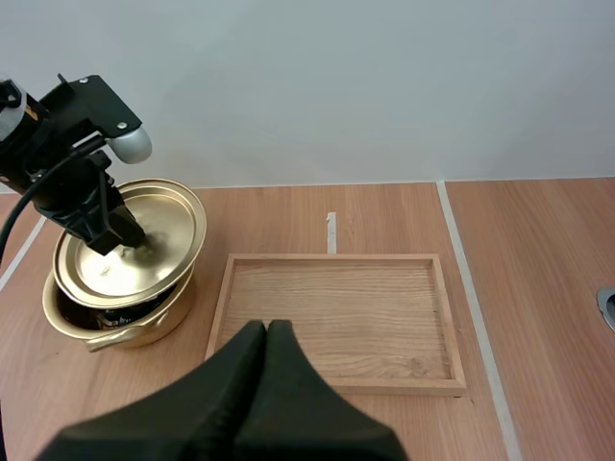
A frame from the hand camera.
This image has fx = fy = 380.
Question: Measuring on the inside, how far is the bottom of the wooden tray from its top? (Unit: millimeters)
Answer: 16

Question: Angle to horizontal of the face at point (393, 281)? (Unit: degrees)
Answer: 0

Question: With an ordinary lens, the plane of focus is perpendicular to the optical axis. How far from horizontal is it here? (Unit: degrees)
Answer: 40

